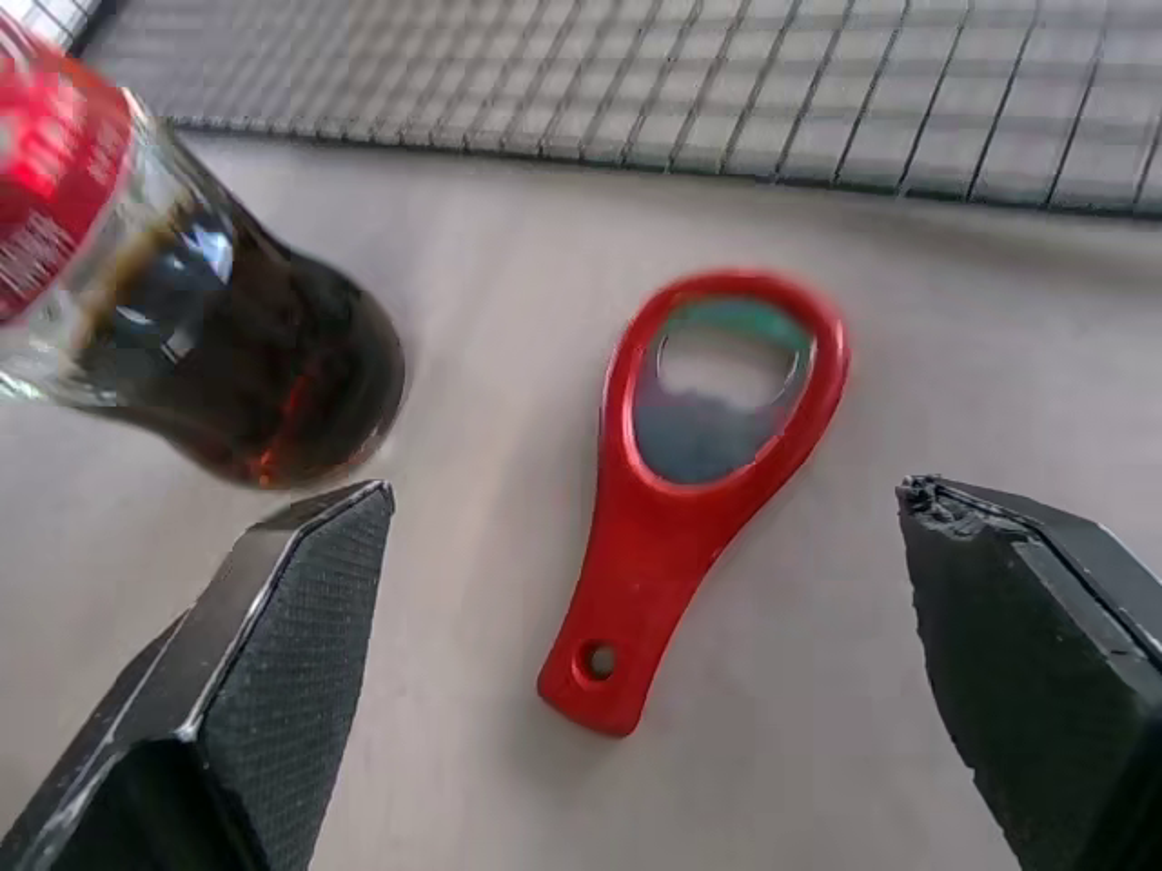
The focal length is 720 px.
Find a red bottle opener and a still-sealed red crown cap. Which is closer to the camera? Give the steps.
Red bottle opener: at (687, 463), depth ~ 13.7 cm
Still-sealed red crown cap: at (62, 117), depth ~ 10.6 cm
Depths: 10.6 < 13.7
Closer: still-sealed red crown cap
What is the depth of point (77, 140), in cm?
10.7
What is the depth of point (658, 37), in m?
0.183
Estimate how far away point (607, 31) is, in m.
0.191
